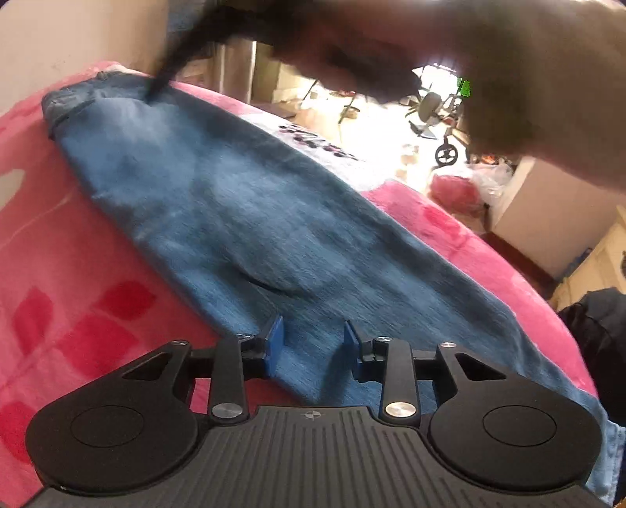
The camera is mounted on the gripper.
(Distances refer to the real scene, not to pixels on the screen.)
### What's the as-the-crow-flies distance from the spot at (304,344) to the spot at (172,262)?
Measured in 3D, the distance from the spot at (304,344) to the spot at (172,262) is 9.7 centimeters.

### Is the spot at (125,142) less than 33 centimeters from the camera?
Yes.

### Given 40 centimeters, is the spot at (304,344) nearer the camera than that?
Yes.

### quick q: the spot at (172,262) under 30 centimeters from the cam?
Yes.

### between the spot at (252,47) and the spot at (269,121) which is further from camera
When the spot at (252,47) and the spot at (269,121) are compared by camera distance, the farther is the spot at (252,47).

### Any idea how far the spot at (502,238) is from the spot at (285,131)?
The estimated distance from the spot at (285,131) to the spot at (502,238) is 112.4 centimeters.

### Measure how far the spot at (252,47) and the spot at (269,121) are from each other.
The actual distance between the spot at (252,47) and the spot at (269,121) is close to 130.8 centimeters.

